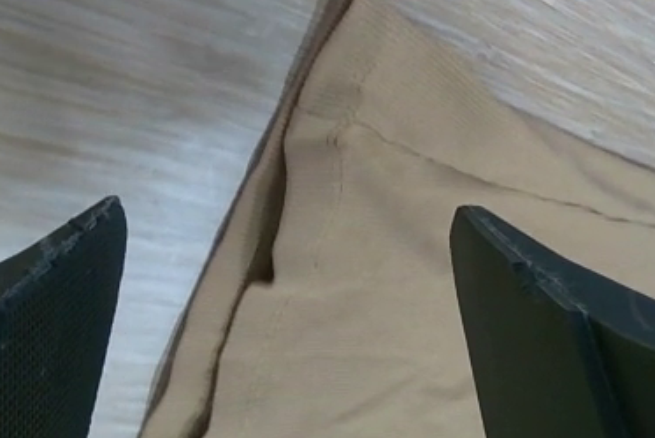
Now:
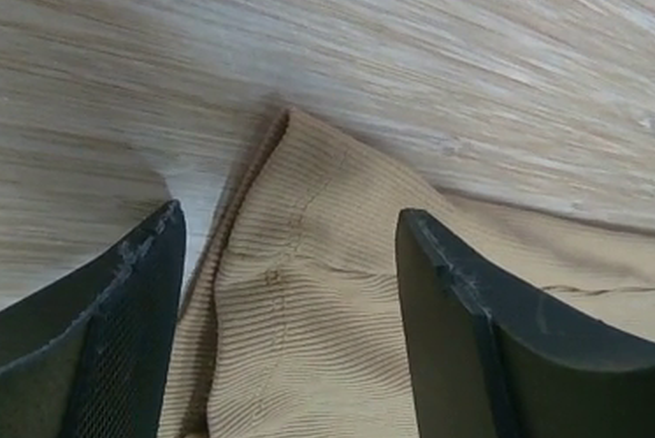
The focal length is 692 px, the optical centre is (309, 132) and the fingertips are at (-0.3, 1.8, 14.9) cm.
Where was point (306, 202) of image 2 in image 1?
[364, 74]
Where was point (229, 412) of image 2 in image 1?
[291, 257]
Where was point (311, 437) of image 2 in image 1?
[357, 313]
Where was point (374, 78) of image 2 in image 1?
out of view
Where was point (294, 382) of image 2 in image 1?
[347, 243]
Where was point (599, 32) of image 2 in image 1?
out of view
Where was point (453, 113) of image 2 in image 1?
[487, 22]
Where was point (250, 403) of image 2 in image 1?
[309, 255]
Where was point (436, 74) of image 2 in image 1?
out of view
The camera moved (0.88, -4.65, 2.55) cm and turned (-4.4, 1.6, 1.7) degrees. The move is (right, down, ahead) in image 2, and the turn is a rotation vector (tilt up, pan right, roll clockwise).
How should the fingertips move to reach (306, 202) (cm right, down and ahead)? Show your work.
Match in image 1: (364, 74)
Lens distortion: small
With the camera's turn undone = (364, 74) rotated by (4.4, -1.6, -1.7) degrees = (342, 19)
Shift in y = 19 − 202 = -183 px
Pixels from centre = 19 − 132 = -113 px
Depth = (focal length × move down − pixels from centre × move ahead) ÷ shift = (692 × (-4.65) − (-113) × 2.55) ÷ (-183) = (-3217.8 − (-288.15)) ÷ (-183) = -2929.65 ÷ (-183) = 16.0 cm
Right of the camera = (x − centre x) × depth ÷ focal length = (306 − 309) × 16.0 ÷ 692 = -0.1 cm
Down from the camera = (y − centre y) × depth ÷ focal length = (202 − 132) × 16.0 ÷ 692 = 1.6 cm
Offset = (right, down, depth) − fingertips = (-0.1, 1.6, 16.0) − (-0.3, 1.8, 14.9) = (0.2, -0.2, 1.1) cm
Would the fingertips close on that exact spot? maybe
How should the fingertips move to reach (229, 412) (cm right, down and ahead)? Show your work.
Match in image 1: (291, 257)
Lens distortion: small
With the camera's turn undone = (291, 257) rotated by (4.4, -1.6, -1.7) degrees = (275, 204)
Shift in y = 204 − 412 = -208 px
Pixels from centre = 204 − 132 = 72 px
Depth = (focal length × move down − pixels from centre × move ahead) ÷ shift = (692 × (-4.65) − 72 × 2.55) ÷ (-208) = (-3217.8 − 183.6) ÷ (-208) = -3401.4 ÷ (-208) = 16.4 cm
Right of the camera = (x − centre x) × depth ÷ focal length = (229 − 309) × 16.4 ÷ 692 = -1.9 cm
Down from the camera = (y − centre y) × depth ÷ focal length = (412 − 132) × 16.4 ÷ 692 = 6.6 cm
Offset = (right, down, depth) − fingertips = (-1.9, 6.6, 16.4) − (-0.3, 1.8, 14.9) = (-1.6, 4.8, 1.5) cm
Would the fingertips close on that exact spot? no
